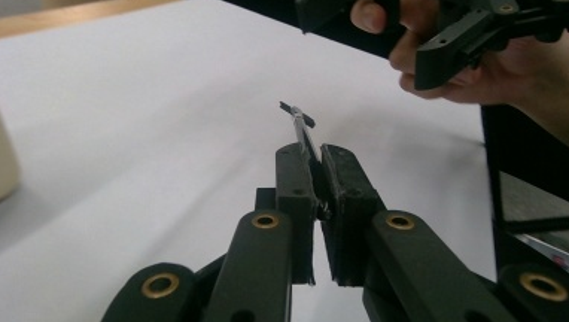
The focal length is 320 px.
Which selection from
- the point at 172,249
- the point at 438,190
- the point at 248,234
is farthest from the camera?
the point at 438,190

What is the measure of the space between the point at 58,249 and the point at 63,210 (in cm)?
2.9

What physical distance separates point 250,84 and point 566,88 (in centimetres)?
28.0

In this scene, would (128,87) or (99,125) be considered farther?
(128,87)

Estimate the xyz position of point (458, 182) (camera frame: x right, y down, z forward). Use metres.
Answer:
(0.163, 0.020, 0.304)

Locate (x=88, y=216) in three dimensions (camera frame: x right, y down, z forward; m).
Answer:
(-0.120, 0.034, 0.195)

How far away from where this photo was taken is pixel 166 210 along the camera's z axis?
21.1 cm

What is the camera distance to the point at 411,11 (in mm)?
234

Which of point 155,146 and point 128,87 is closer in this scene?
point 155,146

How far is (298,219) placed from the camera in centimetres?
8.3

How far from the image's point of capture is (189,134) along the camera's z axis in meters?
0.276

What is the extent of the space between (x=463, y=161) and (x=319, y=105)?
0.531ft

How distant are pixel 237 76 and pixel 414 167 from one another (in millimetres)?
217

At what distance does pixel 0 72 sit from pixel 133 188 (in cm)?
19.6

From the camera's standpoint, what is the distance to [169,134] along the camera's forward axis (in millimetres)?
270

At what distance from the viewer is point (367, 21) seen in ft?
0.734

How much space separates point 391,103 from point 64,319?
374mm

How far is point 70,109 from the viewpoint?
10.62 inches

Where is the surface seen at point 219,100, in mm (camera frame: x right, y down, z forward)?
(-66, -61, 327)

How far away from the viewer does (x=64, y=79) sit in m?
0.302

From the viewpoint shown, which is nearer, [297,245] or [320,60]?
[297,245]

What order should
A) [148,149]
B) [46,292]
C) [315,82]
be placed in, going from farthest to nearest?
[315,82]
[148,149]
[46,292]

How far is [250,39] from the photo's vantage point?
0.469 m
